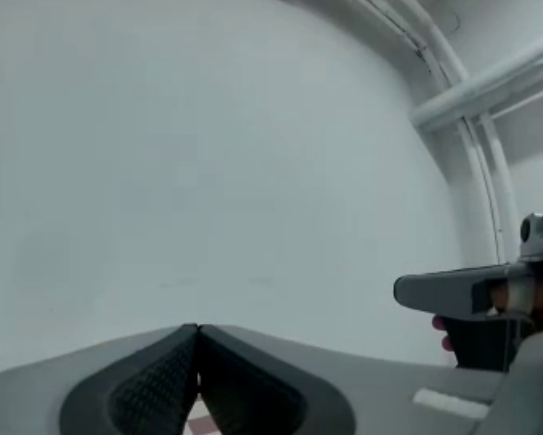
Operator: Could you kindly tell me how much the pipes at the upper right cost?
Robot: Sorry, the photo can't show their price.
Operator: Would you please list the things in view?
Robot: Gripper fingers, a pale wall-like surface, white pipes, a grey and black device, part of a checkered surface.
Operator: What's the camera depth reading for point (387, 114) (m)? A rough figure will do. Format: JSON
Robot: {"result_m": 1.55}
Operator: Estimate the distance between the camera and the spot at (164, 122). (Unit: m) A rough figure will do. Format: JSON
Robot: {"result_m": 0.64}
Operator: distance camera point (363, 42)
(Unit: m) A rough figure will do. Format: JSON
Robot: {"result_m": 1.74}
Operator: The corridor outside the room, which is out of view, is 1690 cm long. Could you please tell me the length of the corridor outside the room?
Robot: 1690 cm.
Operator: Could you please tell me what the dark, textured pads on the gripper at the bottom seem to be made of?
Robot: Possibly rubber or plastic.
